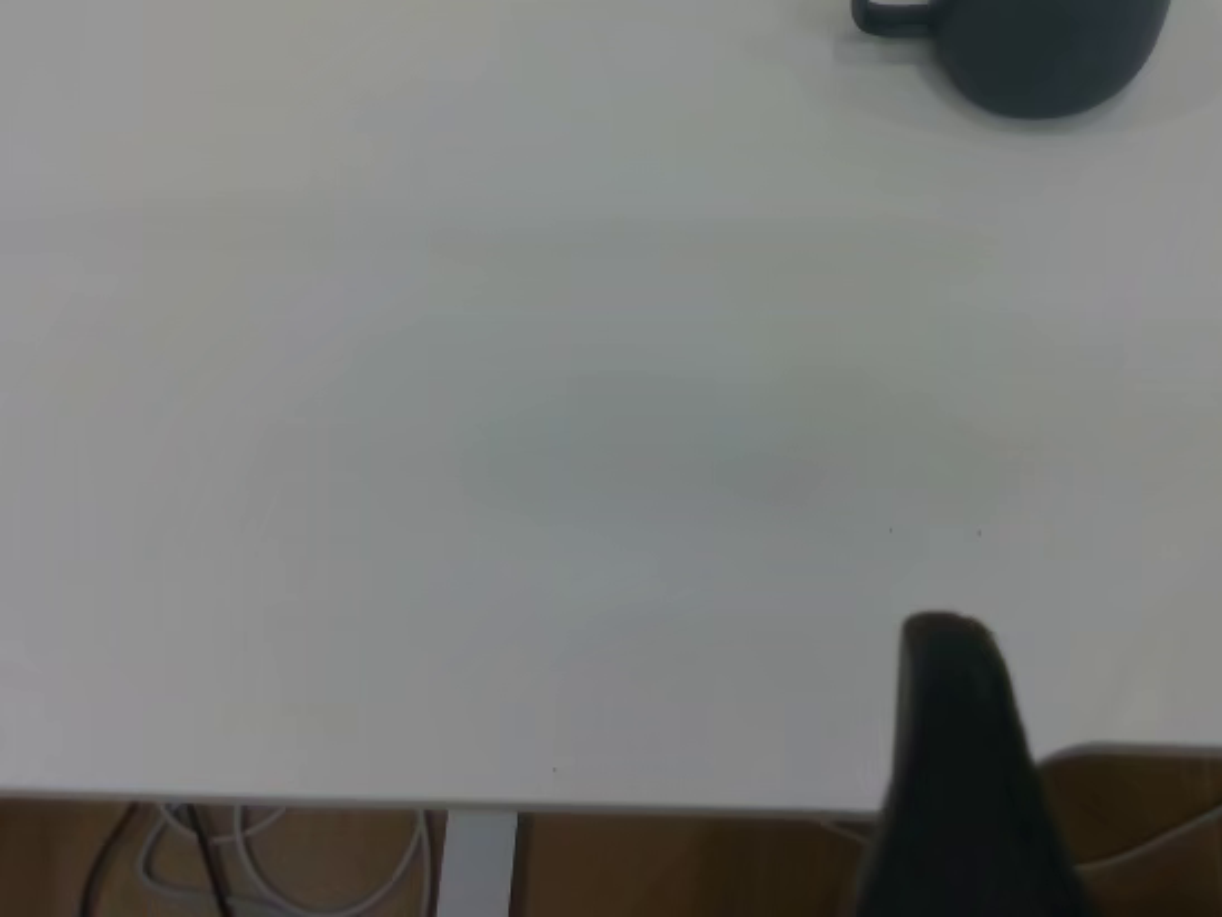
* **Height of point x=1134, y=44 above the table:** 3.5 cm
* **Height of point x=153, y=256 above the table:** 0.0 cm
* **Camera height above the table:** 46.7 cm
